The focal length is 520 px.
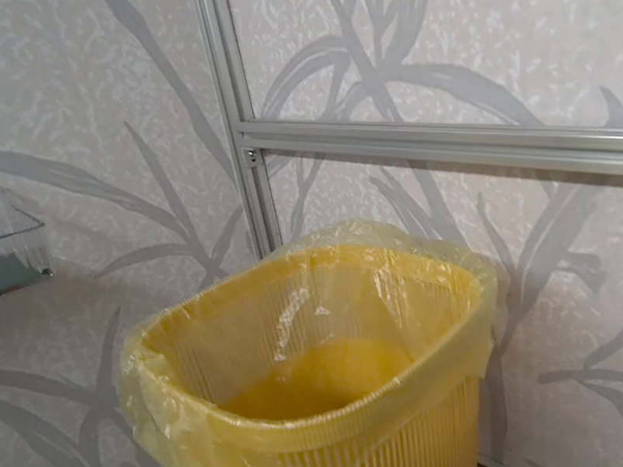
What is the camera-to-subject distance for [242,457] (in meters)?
0.32

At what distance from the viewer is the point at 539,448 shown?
0.58m

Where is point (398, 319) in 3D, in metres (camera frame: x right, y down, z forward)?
(0.090, 0.083, 0.521)

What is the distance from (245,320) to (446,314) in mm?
201

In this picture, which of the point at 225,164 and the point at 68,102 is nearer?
the point at 68,102

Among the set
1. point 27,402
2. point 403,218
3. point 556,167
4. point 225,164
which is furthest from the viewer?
point 225,164

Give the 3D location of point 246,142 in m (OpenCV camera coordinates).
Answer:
(-0.082, -0.115, 0.793)

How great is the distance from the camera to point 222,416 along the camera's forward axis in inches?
12.86

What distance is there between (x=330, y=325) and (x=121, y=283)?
1.041 feet

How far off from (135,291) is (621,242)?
60.5cm

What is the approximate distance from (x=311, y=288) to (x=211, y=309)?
0.11 meters

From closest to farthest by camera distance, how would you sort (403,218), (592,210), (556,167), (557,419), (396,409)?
1. (396,409)
2. (556,167)
3. (592,210)
4. (557,419)
5. (403,218)

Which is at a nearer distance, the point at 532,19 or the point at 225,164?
the point at 532,19

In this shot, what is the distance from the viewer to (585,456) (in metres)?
0.54

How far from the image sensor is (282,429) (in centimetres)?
30.5

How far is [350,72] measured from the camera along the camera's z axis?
2.101 ft

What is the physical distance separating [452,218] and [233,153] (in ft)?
1.19

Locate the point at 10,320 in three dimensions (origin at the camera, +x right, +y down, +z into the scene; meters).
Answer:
(-0.338, 0.100, 0.673)

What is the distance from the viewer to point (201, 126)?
793 mm

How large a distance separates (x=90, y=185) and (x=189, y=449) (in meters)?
0.45

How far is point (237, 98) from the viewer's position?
79.3 centimetres

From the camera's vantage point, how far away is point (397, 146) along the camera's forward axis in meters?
0.58

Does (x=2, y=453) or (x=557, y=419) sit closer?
(x=557, y=419)
